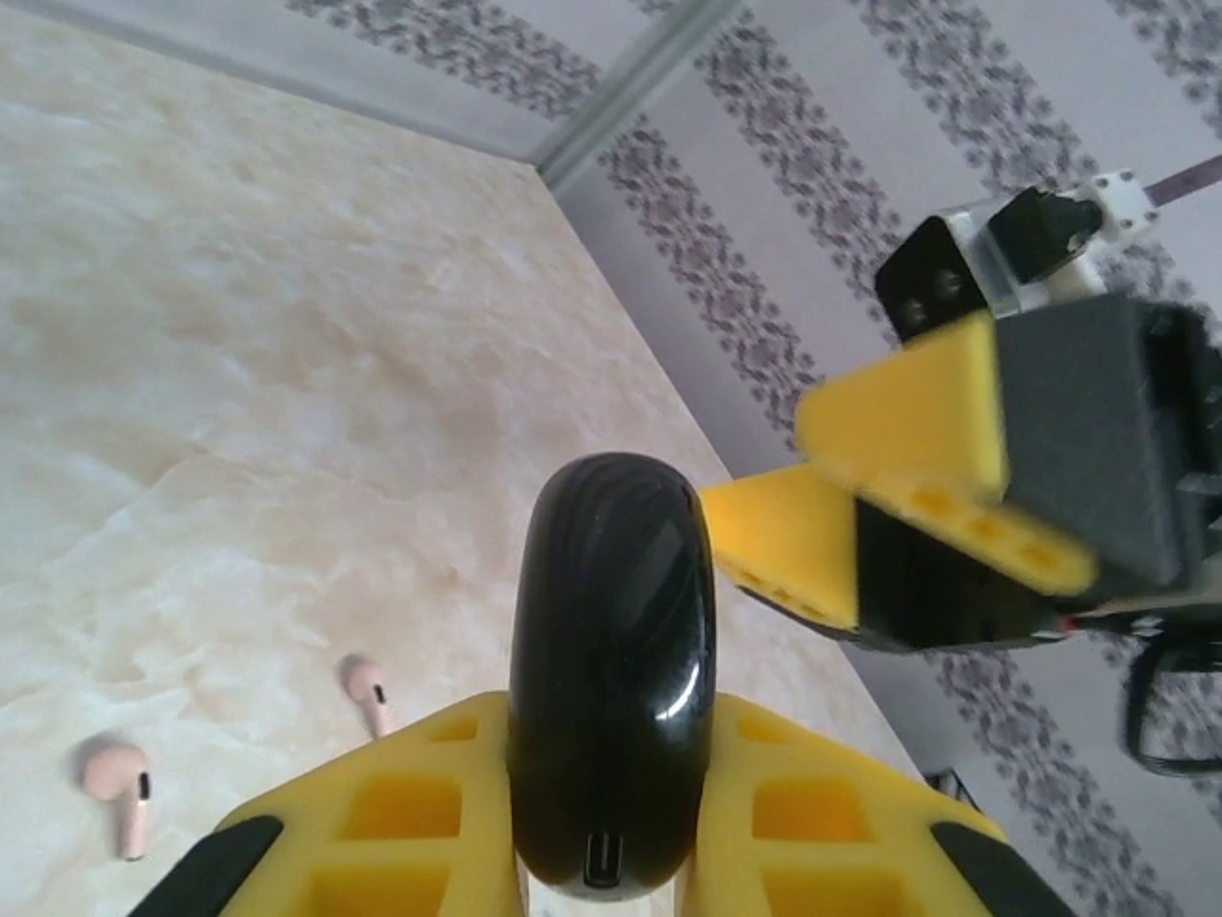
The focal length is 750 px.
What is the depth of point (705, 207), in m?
0.743
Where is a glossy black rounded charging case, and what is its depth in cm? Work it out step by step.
Pixel: (613, 679)
Edge pixels: (512, 673), (714, 680)
Span in pixels = √((714 − 512)² + (680 − 673)²) = 202 px
Physical span ≈ 1.9 cm
Distance from the camera = focal length × physical span ÷ span in pixels = 750 × 1.9 ÷ 202 = 7.1 cm
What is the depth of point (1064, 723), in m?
0.654
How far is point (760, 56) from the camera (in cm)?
69.4
